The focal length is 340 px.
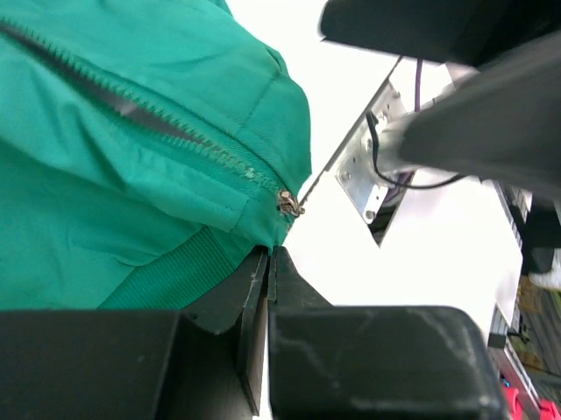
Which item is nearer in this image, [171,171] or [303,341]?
[303,341]

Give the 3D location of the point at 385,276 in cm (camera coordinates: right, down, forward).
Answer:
(13.0, 7.9, 43.4)

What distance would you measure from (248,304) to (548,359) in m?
3.918

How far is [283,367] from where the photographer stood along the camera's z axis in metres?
0.031

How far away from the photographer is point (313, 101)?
0.376 m

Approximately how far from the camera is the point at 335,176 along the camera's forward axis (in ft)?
1.253

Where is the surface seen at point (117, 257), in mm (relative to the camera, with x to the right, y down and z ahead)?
(-99, 26, 203)

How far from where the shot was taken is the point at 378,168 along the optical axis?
16.72 inches

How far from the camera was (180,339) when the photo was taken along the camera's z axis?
39mm

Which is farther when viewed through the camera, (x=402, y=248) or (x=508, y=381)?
(x=508, y=381)

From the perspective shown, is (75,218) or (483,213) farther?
(483,213)

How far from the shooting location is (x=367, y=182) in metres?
0.418

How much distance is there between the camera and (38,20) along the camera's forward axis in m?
0.188

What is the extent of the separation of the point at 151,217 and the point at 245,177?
0.214ft

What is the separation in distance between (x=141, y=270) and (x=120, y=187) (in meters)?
0.050

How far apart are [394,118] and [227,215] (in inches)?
15.06

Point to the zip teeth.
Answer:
(231,161)

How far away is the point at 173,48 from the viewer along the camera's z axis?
206 mm

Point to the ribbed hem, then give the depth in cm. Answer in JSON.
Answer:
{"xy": [167, 276], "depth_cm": 19.2}
